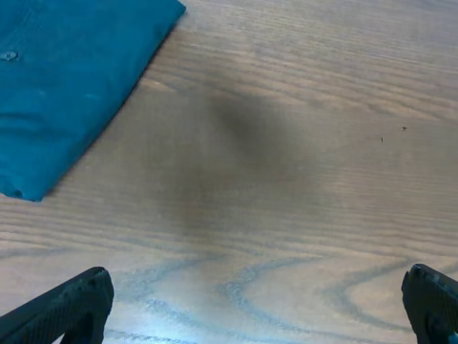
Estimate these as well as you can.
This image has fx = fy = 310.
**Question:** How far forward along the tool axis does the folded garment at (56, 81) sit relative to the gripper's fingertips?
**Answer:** 237 millimeters or so.

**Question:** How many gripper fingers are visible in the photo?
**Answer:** Two gripper fingers.

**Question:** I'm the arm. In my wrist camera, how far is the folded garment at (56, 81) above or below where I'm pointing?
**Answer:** About 20 millimeters up.

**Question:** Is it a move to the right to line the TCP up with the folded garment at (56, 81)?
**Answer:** no

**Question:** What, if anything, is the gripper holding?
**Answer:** The gripper is not holding anything.

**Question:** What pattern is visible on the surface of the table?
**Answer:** The table surface displays a wood grain pattern.

